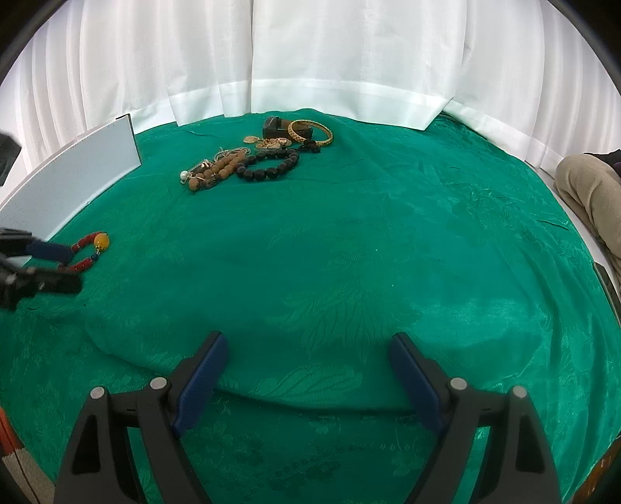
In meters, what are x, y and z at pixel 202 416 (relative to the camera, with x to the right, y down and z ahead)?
(-0.047, 0.069, 0.084)

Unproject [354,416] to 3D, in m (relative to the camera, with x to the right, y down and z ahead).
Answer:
(0.020, 0.066, 0.087)

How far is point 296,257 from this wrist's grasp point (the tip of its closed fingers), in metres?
0.05

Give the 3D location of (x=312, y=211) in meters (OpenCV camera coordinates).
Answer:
(0.003, -0.041, 0.185)

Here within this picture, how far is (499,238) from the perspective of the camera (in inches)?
6.67

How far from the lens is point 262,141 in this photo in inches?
12.41

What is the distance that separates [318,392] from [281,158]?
0.834 feet

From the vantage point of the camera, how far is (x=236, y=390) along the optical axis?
94 mm

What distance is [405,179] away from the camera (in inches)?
8.85

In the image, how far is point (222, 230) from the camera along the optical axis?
0.17 m

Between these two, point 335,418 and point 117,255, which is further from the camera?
point 117,255

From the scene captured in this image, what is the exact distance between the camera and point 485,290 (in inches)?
5.12

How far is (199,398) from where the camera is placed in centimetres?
7.0

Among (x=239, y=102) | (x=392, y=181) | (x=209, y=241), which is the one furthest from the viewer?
(x=239, y=102)

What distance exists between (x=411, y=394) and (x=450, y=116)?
67.4 cm

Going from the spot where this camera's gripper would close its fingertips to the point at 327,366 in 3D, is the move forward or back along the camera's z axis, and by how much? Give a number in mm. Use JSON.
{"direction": "back", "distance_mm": 26}

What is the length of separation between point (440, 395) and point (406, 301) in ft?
0.23

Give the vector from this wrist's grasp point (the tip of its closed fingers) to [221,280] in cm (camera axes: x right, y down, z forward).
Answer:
(-5.4, -2.7, 0.8)

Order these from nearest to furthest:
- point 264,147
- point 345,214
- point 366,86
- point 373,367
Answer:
point 373,367 → point 345,214 → point 264,147 → point 366,86

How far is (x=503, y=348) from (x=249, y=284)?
0.527 ft

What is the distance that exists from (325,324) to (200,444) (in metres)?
0.09

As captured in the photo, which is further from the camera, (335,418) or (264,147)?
(264,147)

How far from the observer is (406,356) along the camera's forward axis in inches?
3.44

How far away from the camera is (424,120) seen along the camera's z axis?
0.40m

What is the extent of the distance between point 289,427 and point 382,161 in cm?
26.6

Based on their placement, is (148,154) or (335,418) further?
(148,154)

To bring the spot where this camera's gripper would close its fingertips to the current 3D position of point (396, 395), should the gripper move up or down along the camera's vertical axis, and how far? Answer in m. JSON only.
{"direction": "down", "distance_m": 0.024}
